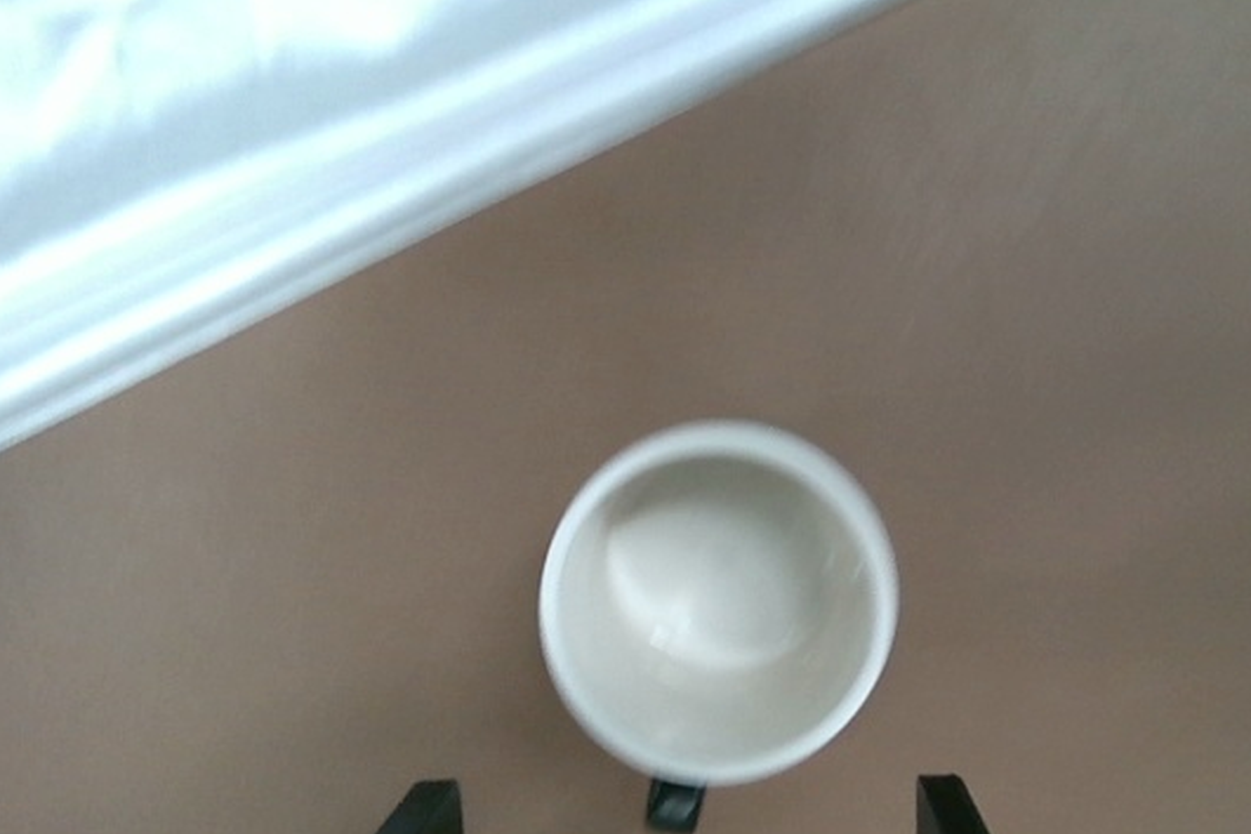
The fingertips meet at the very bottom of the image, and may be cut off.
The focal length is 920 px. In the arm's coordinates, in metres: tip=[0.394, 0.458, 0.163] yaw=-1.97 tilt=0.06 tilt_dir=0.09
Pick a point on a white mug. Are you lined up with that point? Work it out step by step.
White mug: at (719, 604)
Spot straight below the gripper: (727, 617)
Offset right in the image ≈ -0.003 m
Offset up in the image ≈ 0.004 m
Image right, in the arm's axes = (cos(yaw), sin(yaw)) = (cos(-1.97), sin(-1.97)) = (-0.389, -0.921)
Image up, in the arm's axes = (-sin(yaw), cos(yaw)) = (0.921, -0.389)
Move = offset right × image right + offset up × image up = -0.003 × (-0.389, -0.921) + 0.004 × (0.921, -0.389) = (0.005, 0.001) m
Target = tip + move = (0.394, 0.458) + (0.005, 0.001) = (0.399, 0.459) m
Distance to move = √(0.005² + 0.001²) = 0.005 m
Lined up (within 0.02 m)? 0.005 < 0.02, so yes
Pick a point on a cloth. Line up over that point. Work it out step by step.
Cloth: at (345, 88)
Spot straight below the gripper: (727, 617)
Offset right in the image ≈ -0.127 m
Offset up in the image ≈ 0.181 m
Image right, in the arm's axes = (cos(yaw), sin(yaw)) = (cos(-1.97), sin(-1.97)) = (-0.389, -0.921)
Image up, in the arm's axes = (-sin(yaw), cos(yaw)) = (0.921, -0.389)
Move = offset right × image right + offset up × image up = -0.127 × (-0.389, -0.921) + 0.181 × (0.921, -0.389) = (0.216, 0.047) m
Target = tip + move = (0.394, 0.458) + (0.216, 0.047) = (0.610, 0.505) m
Distance to move = √(0.216² + 0.047²) = 0.221 m
Lined up to begin with (within 0.02 m)? 0.221 ≥ 0.02, so no
